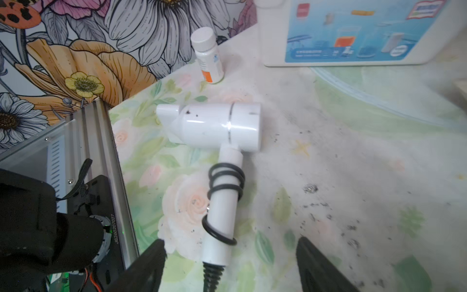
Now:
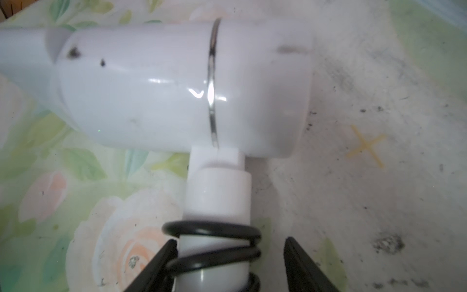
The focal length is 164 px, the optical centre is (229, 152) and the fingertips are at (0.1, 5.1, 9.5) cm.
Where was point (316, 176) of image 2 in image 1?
[278, 161]
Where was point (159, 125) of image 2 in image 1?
[211, 137]
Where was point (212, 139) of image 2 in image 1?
[229, 141]
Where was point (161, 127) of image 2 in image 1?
[212, 137]
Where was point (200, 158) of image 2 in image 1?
[224, 147]
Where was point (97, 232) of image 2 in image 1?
[176, 189]
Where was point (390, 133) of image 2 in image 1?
[313, 142]
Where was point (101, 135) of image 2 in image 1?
[190, 140]
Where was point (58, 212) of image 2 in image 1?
[157, 182]
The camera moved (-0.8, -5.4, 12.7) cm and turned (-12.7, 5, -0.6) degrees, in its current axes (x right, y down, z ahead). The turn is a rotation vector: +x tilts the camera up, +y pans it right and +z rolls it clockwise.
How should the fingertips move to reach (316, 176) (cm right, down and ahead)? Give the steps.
Same point in image 1: (278, 161)
Lens distortion: small
Corrected for the turn = (278, 161) rotated by (12.7, -5, 0.6) degrees = (263, 125)
Disparity in x = 263 - 316 = -53 px
Pixels from centre = 263 - 229 = 34 px
Depth = (focal length * move right - pixels from centre * move ahead) / disparity = (164 * (-0.8) - 34 * 12.7) / (-53) = (-131.2 - 431.8) / (-53) = -563 / (-53) = 10.6 cm
Right of the camera: about 5.7 cm
Down from the camera: about 1.4 cm
From the fingertips = (right, down, depth) - fingertips = (5.7, 1.4, 10.6) - (0.1, 5.1, 9.5) = (5.6, -3.7, 1.1) cm
Between the fingers? no
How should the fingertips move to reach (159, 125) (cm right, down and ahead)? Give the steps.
Same point in image 1: (211, 137)
Lens distortion: small, but non-square pixels can throw off triangulation
Depth: about 7.6 cm
Right of the camera = (x - centre x) * depth / focal length = (159 - 229) * 7.6 / 164 = -3.2 cm
Down from the camera = (y - centre y) * depth / focal length = (125 - 152) * 7.6 / 164 = -1.3 cm
From the fingertips = (right, down, depth) - fingertips = (-3.2, -1.3, 7.6) - (0.1, 5.1, 9.5) = (-3.3, -6.4, -1.9) cm
Between the fingers? no
